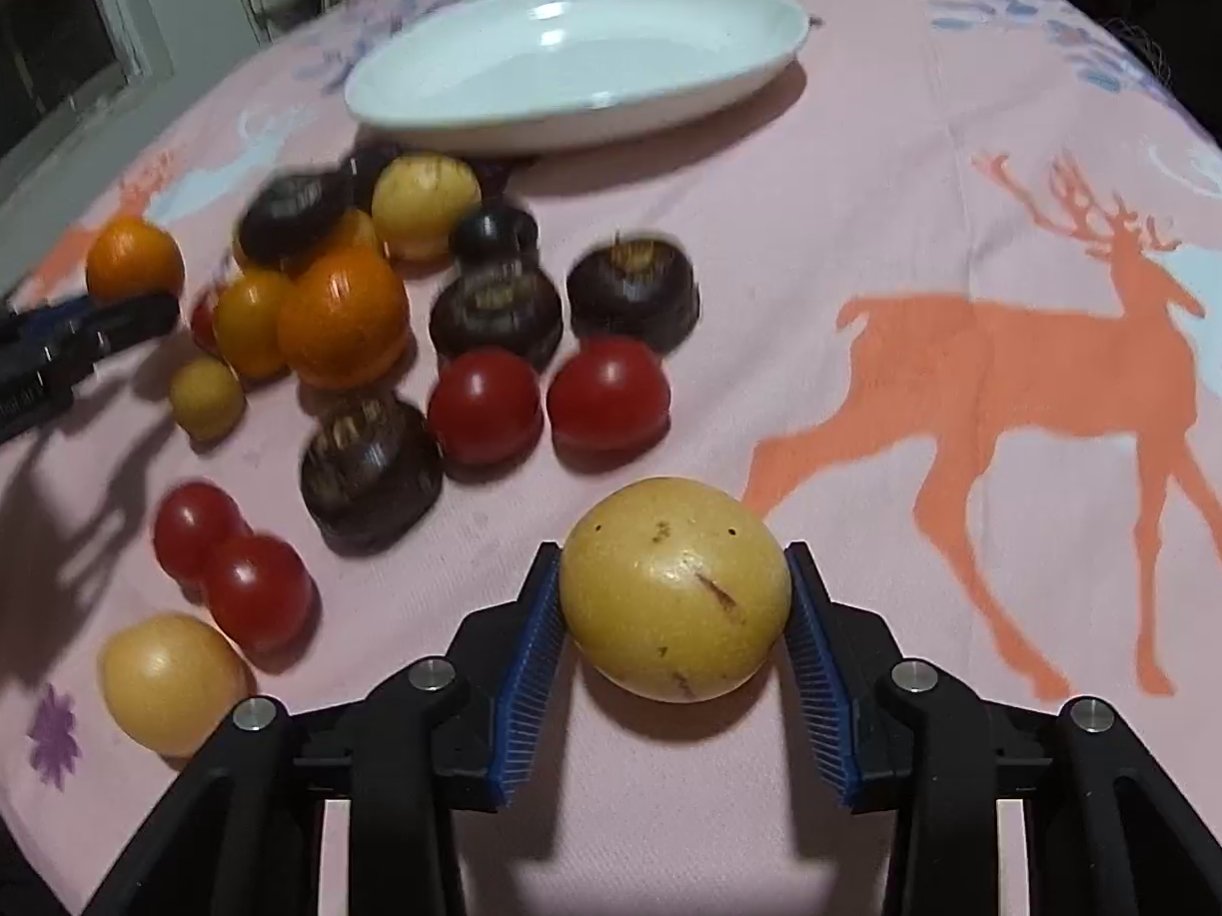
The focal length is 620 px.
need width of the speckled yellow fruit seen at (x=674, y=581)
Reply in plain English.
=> The speckled yellow fruit seen at (x=674, y=581): about 0.041 m.
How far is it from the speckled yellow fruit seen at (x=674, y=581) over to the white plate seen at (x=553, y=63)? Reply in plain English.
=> approx 0.334 m
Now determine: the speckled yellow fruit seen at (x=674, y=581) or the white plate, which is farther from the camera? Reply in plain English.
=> Probably the white plate.
